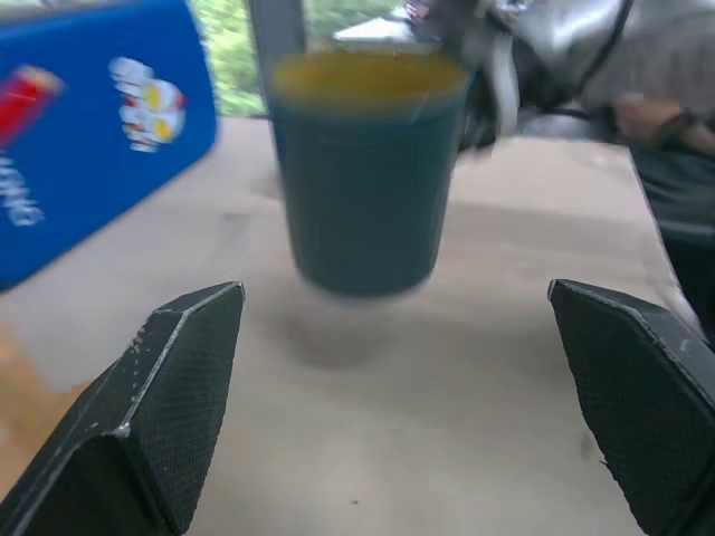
Depth of the spot at (603, 371) from the viewer (inches)? No need to be exact. Tell me briefly. Answer: 3 inches, roughly.
The spot at (371, 436) and the spot at (374, 516): which is further from the camera? Answer in a sentence. Answer: The spot at (371, 436) is further.
I'd like to know which is nearer the camera: the spot at (696, 44) or the spot at (17, 296). Answer in a sentence. Answer: The nearer one is the spot at (696, 44).
Looking at this photo, what's the depth of the spot at (641, 456) (inches)? No need to be exact. Tell me briefly. Answer: Looks like 3 inches.
If you measured straight from the spot at (641, 456) to the spot at (371, 436) with a ruler, what would you get (inches)? No need to be exact. Tell me briefly. Answer: Approximately 7 inches.
Please report the distance between the lens and the spot at (632, 226). Measure in inches. No need to be exact. Tell me briefly. Answer: Looks like 15 inches.
distance the spot at (632, 226) and the spot at (374, 516)
Measure in inches. No need to be exact. Tell me briefly. Answer: Looks like 13 inches.
Estimate the real-world distance between the spot at (17, 296) and the spot at (603, 371). Measure in inches. No need to be exact. Tell me briefly. Answer: 17 inches
